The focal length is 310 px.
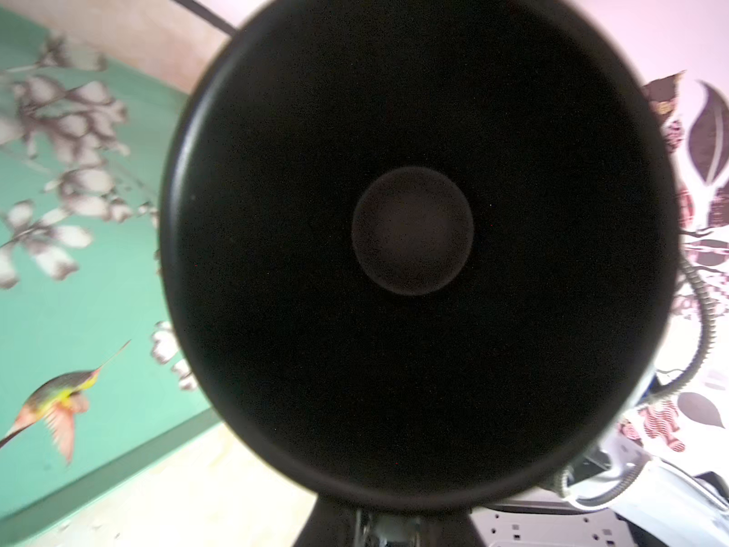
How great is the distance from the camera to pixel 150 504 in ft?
0.821

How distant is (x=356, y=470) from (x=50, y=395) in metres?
0.248

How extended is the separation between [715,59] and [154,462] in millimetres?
911

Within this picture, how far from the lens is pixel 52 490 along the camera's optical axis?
0.205 metres

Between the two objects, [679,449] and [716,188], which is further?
[679,449]

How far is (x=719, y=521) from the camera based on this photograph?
0.277 metres

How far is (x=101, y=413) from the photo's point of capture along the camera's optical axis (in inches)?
9.10

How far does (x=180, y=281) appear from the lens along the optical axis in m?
0.064

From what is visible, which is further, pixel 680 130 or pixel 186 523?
pixel 680 130

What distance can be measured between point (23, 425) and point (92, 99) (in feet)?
0.749

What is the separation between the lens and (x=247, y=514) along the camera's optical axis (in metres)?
0.319

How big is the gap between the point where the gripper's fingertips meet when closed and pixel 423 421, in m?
0.023

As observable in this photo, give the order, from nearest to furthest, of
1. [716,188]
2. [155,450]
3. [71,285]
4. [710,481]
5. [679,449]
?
[71,285] → [155,450] → [710,481] → [716,188] → [679,449]

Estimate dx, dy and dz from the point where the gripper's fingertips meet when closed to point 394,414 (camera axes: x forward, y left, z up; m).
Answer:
(-0.013, -0.002, 0.012)

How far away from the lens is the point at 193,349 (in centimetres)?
6.4

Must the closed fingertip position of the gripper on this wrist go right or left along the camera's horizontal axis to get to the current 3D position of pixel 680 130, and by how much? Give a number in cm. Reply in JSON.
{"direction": "right", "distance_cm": 55.6}

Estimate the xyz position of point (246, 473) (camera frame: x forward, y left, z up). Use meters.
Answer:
(0.327, 0.119, -0.191)

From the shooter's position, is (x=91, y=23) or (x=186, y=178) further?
(x=91, y=23)

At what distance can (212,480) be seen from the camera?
0.295m

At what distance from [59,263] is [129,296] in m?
0.047

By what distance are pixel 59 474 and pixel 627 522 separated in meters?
0.552

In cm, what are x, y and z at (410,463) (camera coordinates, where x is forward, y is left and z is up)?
(6.7, -1.0, -3.9)

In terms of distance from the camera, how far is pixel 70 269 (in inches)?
9.04

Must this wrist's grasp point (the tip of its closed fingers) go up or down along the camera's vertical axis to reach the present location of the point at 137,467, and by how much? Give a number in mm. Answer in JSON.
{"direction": "down", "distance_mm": 83}

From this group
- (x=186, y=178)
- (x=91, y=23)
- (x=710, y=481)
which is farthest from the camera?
(x=710, y=481)

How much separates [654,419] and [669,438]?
0.145 feet

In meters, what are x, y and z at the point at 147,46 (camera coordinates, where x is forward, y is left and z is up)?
(0.315, 0.219, 0.216)
